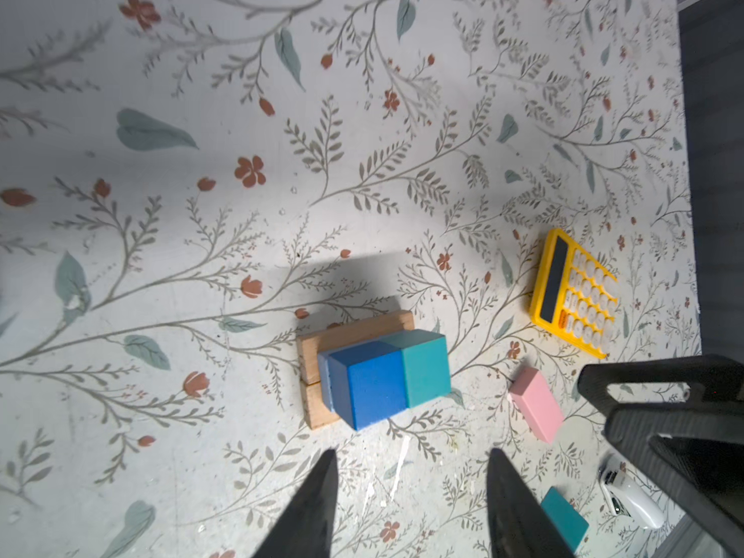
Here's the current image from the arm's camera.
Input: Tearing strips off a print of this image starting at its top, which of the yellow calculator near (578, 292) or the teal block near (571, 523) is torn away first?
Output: the yellow calculator
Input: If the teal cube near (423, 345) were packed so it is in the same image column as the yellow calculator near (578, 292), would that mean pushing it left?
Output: no
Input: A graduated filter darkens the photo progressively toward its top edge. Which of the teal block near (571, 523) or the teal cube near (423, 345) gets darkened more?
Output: the teal cube
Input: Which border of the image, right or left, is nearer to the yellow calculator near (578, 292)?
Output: right
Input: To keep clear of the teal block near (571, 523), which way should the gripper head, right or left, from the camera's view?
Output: left
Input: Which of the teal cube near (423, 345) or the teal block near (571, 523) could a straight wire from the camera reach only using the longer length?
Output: the teal block
